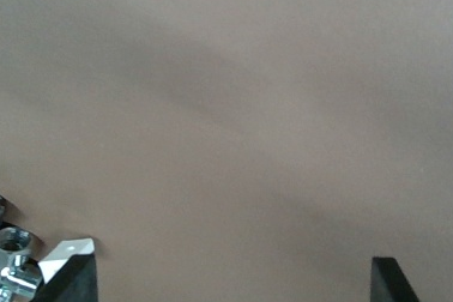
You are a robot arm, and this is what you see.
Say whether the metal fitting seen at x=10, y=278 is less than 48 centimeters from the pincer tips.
Yes.

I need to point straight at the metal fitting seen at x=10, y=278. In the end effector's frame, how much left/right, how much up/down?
Left by 15.7 centimeters, down by 6.4 centimeters.

